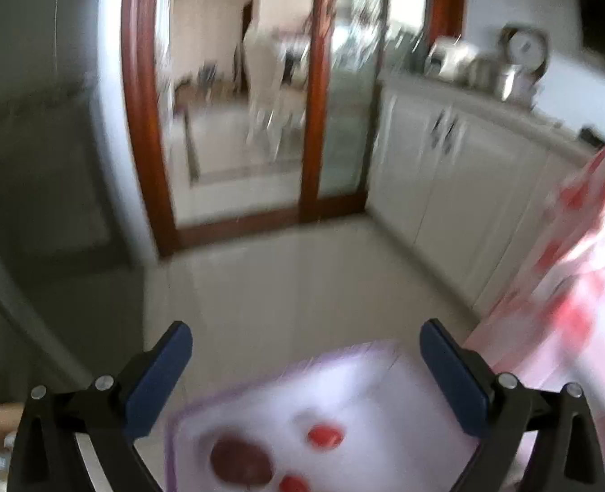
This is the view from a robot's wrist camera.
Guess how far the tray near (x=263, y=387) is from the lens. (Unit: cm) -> 22.5cm
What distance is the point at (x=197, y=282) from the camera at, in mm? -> 1083mm
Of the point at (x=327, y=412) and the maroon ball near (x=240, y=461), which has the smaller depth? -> The maroon ball near (x=240, y=461)
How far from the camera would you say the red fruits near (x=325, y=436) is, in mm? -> 256mm
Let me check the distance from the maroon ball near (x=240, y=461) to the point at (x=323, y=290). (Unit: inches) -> 35.2in
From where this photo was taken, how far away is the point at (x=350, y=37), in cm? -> 101.2cm
